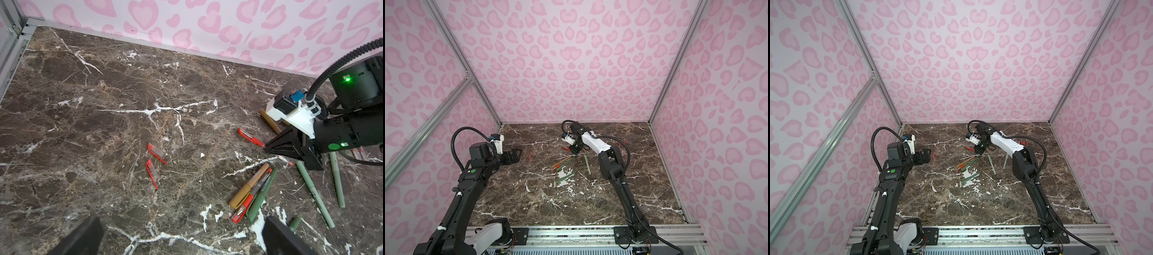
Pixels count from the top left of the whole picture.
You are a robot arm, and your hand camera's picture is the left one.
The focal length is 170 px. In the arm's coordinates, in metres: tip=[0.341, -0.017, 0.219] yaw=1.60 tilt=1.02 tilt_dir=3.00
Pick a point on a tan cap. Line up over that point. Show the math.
Tan cap: pixel (240, 199)
Spot straight below the gripper: (142, 232)
Offset right in the image ≈ 0.177 m
Offset up in the image ≈ 0.048 m
Image right, in the arm's axes = (cos(yaw), sin(yaw)) = (cos(1.60), sin(1.60)) = (-0.029, 1.000)
Image up, in the arm's axes = (-sin(yaw), cos(yaw)) = (-1.000, -0.029)
Move = offset right × image right + offset up × image up = 0.177 × (-0.029, 1.000) + 0.048 × (-1.000, -0.029) = (-0.053, 0.176) m
New position = tip + move = (0.341, -0.017) + (-0.053, 0.176) = (0.288, 0.159) m
Length of the move = √((-0.053)² + 0.176²) = 0.184 m
Already lined up (within 0.02 m)? 0.184 ≥ 0.02, so no
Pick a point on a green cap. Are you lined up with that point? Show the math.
Green cap: pixel (255, 207)
Spot straight below the gripper: (142, 232)
Offset right in the image ≈ 0.210 m
Offset up in the image ≈ 0.036 m
Image right, in the arm's axes = (cos(yaw), sin(yaw)) = (cos(1.60), sin(1.60)) = (-0.029, 1.000)
Image up, in the arm's axes = (-sin(yaw), cos(yaw)) = (-1.000, -0.029)
Move = offset right × image right + offset up × image up = 0.210 × (-0.029, 1.000) + 0.036 × (-1.000, -0.029) = (-0.042, 0.209) m
New position = tip + move = (0.341, -0.017) + (-0.042, 0.209) = (0.299, 0.192) m
Length of the move = √((-0.042)² + 0.209²) = 0.213 m
Lined up (within 0.02 m)? 0.213 ≥ 0.02, so no
